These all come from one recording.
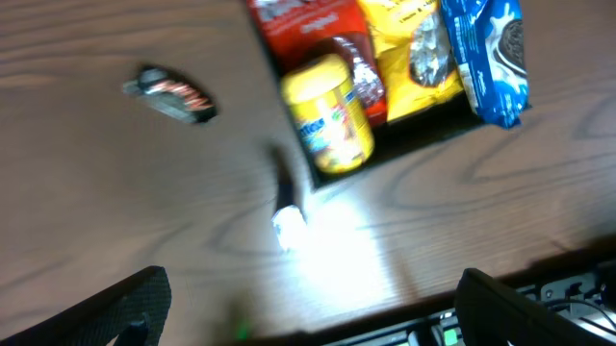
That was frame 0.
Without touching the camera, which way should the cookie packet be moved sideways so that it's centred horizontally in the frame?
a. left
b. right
a
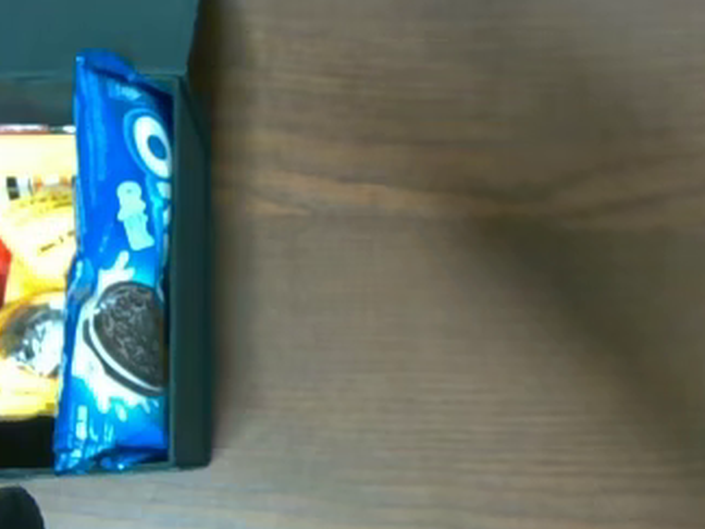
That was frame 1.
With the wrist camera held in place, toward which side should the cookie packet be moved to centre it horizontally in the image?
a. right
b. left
a
